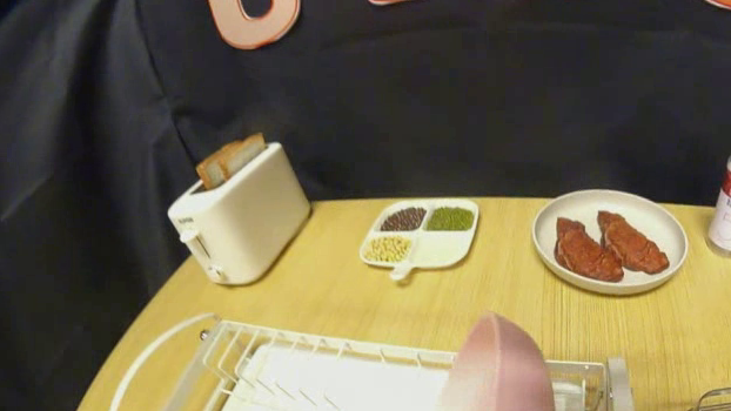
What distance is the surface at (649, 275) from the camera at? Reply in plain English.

Its depth is about 32.9 centimetres.

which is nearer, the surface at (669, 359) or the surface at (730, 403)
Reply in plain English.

That's the surface at (730, 403).

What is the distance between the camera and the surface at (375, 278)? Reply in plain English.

That's 48.0 centimetres.

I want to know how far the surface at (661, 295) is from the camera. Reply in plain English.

The depth is 30.8 centimetres.

